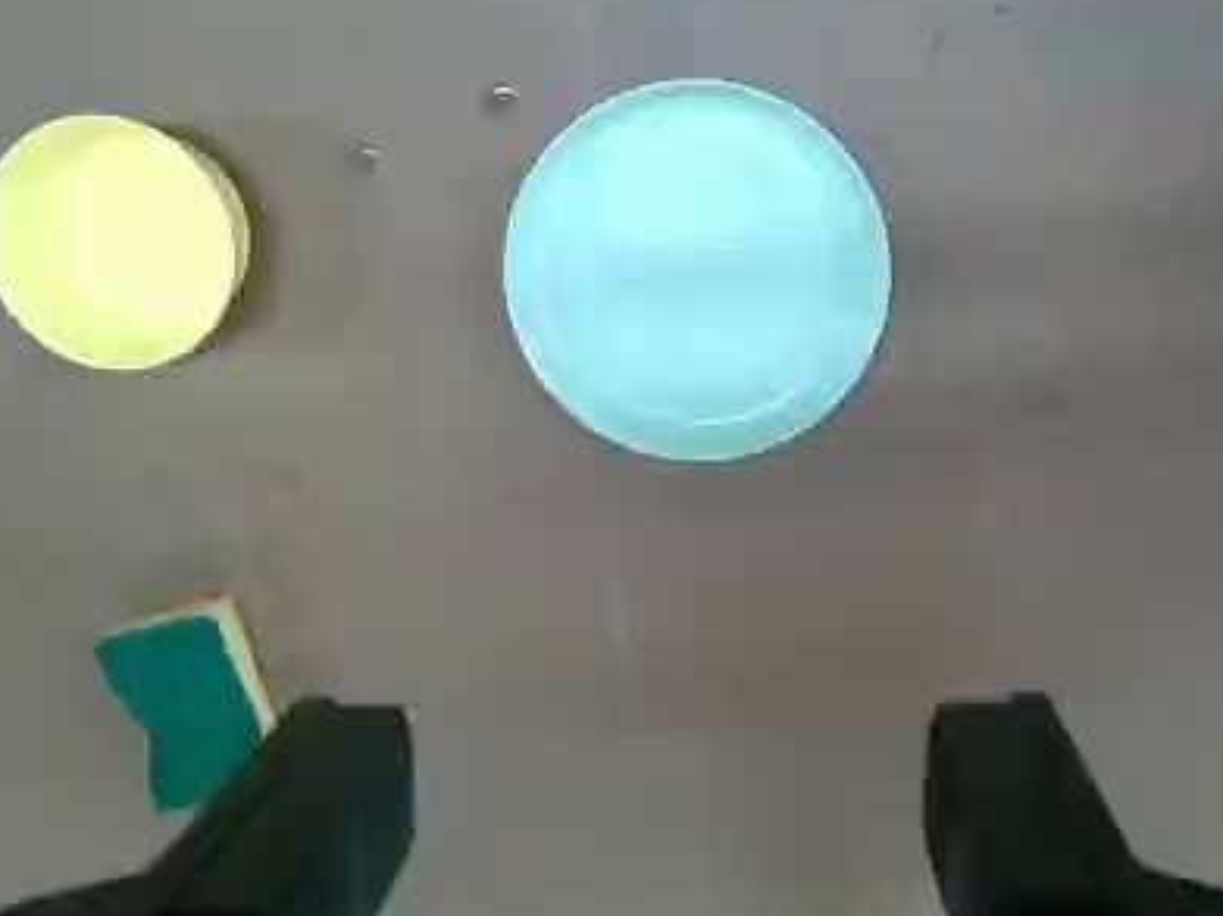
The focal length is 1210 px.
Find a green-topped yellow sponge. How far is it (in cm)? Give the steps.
Location: (179, 698)
Edge pixels: (139, 726), (261, 676)
Span in pixels = √((261 − 139)² + (726 − 676)²) = 132 px
Real span ≈ 6.9 cm
Distance = focal length × real span ÷ span in pixels = 1210 × 6.9 ÷ 132 = 63.2 cm
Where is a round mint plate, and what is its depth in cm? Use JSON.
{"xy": [699, 267], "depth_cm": 59.0}
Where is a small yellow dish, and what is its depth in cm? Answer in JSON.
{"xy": [117, 242], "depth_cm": 59.1}
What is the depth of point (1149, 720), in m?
0.64
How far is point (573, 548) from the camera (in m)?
0.63
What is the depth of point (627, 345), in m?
0.60
